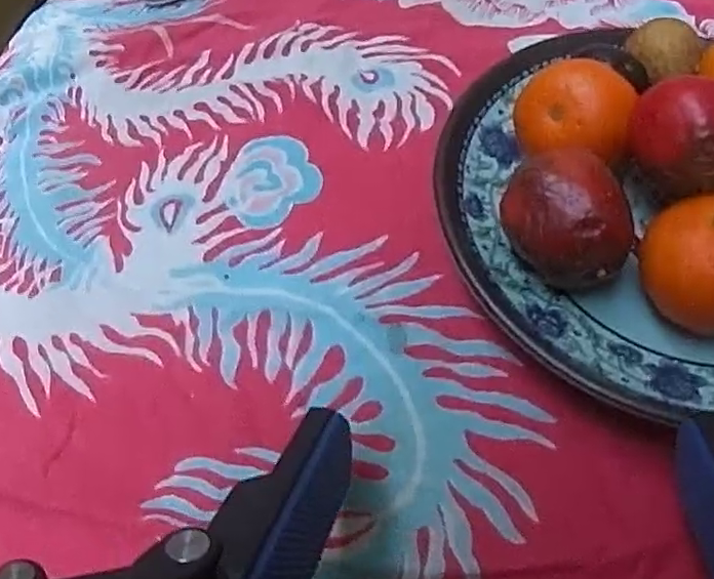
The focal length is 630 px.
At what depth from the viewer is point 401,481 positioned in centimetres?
13.1

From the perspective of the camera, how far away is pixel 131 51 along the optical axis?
23.5 centimetres

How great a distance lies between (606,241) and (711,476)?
5.8cm

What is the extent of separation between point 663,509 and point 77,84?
0.814ft

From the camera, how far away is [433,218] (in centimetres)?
17.0

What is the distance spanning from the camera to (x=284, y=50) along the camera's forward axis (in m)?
0.221

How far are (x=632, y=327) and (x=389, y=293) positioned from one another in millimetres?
60

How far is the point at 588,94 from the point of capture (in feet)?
0.475

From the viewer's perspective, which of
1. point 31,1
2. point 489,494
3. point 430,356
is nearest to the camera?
point 489,494

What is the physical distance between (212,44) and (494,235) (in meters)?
0.147

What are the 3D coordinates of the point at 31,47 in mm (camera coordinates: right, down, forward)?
(-164, -110, 259)

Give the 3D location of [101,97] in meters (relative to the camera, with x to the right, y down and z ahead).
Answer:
(-0.102, -0.071, 0.222)

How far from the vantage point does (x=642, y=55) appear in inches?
6.66

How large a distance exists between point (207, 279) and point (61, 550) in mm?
81

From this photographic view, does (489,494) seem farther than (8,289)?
No

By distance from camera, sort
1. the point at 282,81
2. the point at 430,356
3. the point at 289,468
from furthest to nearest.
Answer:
the point at 282,81
the point at 430,356
the point at 289,468

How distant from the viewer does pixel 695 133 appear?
4.78 inches

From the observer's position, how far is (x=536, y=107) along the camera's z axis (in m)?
0.151

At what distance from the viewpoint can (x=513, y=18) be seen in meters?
0.225

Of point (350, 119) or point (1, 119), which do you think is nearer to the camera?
point (350, 119)

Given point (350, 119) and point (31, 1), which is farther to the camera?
point (31, 1)

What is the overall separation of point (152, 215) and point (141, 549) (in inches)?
3.82

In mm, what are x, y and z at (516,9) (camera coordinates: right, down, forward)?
(60, -112, 228)
